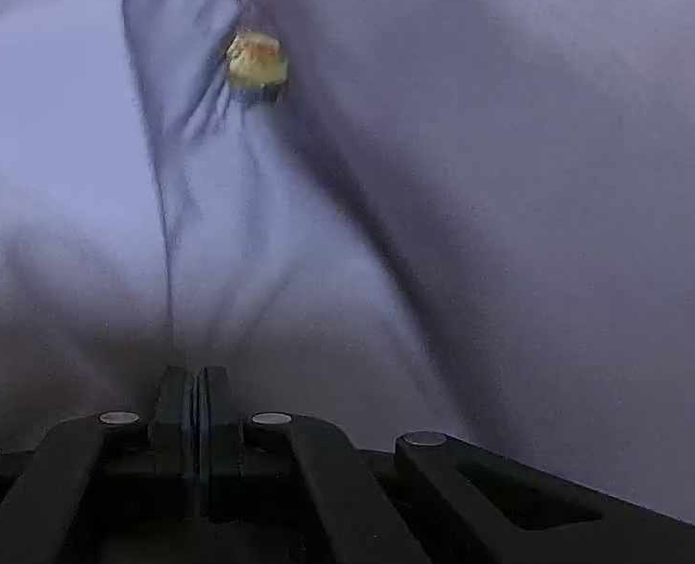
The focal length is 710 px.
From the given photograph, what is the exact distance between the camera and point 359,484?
86mm

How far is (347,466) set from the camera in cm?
9.1

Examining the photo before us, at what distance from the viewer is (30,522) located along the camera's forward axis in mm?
68

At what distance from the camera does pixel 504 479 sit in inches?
3.58

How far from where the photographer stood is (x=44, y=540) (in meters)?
0.065

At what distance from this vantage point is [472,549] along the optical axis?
2.98 inches

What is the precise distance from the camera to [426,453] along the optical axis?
97 millimetres

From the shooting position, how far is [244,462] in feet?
0.334
